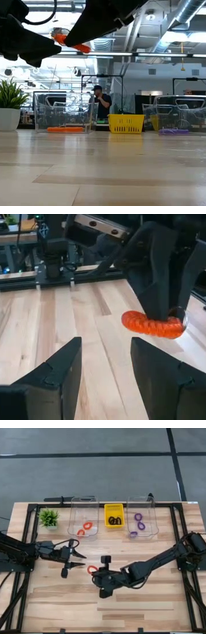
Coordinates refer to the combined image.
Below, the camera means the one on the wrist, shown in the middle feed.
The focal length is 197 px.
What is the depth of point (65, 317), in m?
0.458
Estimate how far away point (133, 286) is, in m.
0.174
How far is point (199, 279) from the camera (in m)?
0.211
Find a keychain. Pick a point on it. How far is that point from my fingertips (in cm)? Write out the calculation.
Where the fingertips would meet: at (108, 347), depth: about 11.0 cm
Keychain: at (152, 325), depth: about 15.0 cm
Ahead = object depth - fingertip depth = 15.0 - 11.0 = 4.0 cm
Right of the fingertips: about 3.8 cm
Down from the fingertips: about -1.0 cm
Distance = sqrt(ahead^2 + right^2 + down^2) = sqrt(4.0^2 + 3.8^2 + (-1.0)^2) = 5.6 cm
